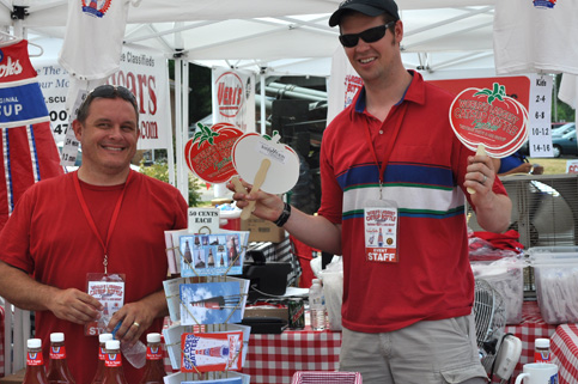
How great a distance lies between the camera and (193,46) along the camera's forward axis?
854 cm

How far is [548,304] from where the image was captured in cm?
382

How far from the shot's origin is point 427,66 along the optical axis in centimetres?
1147

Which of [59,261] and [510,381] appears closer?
[59,261]

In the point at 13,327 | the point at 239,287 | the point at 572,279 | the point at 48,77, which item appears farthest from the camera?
the point at 48,77

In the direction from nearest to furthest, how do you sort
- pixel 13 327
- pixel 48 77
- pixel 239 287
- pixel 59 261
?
1. pixel 239 287
2. pixel 59 261
3. pixel 13 327
4. pixel 48 77

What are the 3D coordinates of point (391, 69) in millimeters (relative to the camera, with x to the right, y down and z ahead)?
(304, -361, 2478)

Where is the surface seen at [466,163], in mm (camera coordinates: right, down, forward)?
(513, -83, 2428)

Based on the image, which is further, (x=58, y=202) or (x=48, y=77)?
(x=48, y=77)

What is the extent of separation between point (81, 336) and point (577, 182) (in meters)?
3.17

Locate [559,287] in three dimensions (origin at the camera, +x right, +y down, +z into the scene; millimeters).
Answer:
(1227, 435, 3807)

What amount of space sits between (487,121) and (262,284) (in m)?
2.25

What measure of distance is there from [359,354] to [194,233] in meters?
0.74

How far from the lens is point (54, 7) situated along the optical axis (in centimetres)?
526

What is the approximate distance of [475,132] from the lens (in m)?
2.23

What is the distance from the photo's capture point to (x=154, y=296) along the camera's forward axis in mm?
2451

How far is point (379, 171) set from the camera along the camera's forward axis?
2471mm

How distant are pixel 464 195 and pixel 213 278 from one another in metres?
0.87

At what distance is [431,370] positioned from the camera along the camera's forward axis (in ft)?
7.91

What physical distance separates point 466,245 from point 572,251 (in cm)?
195

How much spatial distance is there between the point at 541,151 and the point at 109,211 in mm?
5596

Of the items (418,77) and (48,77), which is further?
(48,77)

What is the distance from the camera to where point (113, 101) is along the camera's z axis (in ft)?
8.26
